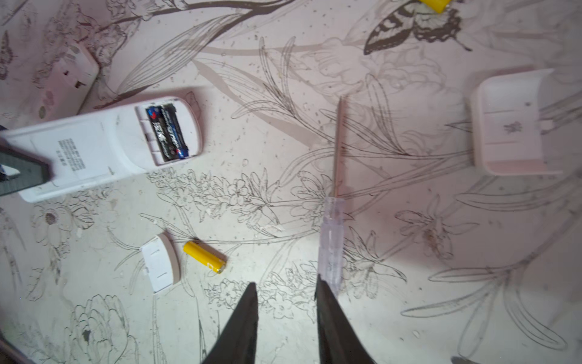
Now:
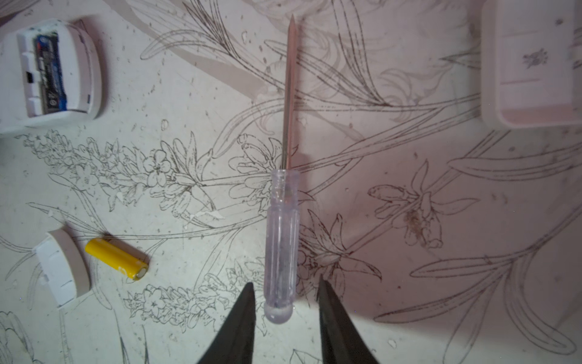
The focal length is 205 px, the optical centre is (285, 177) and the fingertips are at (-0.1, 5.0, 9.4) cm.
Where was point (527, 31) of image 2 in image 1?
[505, 109]
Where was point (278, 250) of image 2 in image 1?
[328, 256]
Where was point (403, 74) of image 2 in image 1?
[419, 134]
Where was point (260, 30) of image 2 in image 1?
[316, 102]
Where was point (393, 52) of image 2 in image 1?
[411, 119]
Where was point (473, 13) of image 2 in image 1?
[466, 96]
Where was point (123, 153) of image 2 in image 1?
[214, 180]
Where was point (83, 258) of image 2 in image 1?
[177, 256]
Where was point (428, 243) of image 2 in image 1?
[441, 255]
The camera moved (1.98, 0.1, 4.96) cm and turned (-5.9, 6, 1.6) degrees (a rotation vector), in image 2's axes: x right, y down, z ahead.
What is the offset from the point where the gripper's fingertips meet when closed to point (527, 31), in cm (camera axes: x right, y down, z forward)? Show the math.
In image 1: (505, 109)
Lens distortion: small
Without the rotation = (505, 109) rotated by (5.9, -6, -1.6) degrees = (469, 87)
Parallax in x = 469 - 527 = -58 px
Pixels from centre = 469 - 285 = 184 px
Depth = (focal length * move right - pixels from centre * move ahead) / parallax = (205 * 1.98 - 184 * 4.96) / (-58) = (405.9 - 912.64) / (-58) = -506.74 / (-58) = 8.7 cm
Right of the camera ~ 10.3 cm
Down from the camera ~ -5.8 cm
From the fingertips = (right, down, depth) - fingertips = (10.3, -5.8, 8.7) - (-0.1, 5.0, 9.4) = (10.4, -10.8, -0.7) cm
Is that point where the fingertips would close? no
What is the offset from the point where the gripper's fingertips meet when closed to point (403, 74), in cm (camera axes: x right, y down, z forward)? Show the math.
In image 1: (419, 134)
Lens distortion: small
Without the rotation = (419, 134) rotated by (5.9, -6, -1.6) degrees = (392, 111)
Parallax in y = 111 - 74 = 37 px
Pixels from centre = 111 - 177 = -66 px
Depth = (focal length * move down - pixels from centre * move ahead) / parallax = (205 * 0.1 - (-66) * 4.96) / 37 = (20.5 - (-327.36)) / 37 = 347.86 / 37 = 9.4 cm
Right of the camera ~ 5.4 cm
Down from the camera ~ -4.4 cm
From the fingertips = (right, down, depth) - fingertips = (5.4, -4.4, 9.4) - (-0.1, 5.0, 9.4) = (5.5, -9.4, 0.0) cm
Is that point where the fingertips would close? no
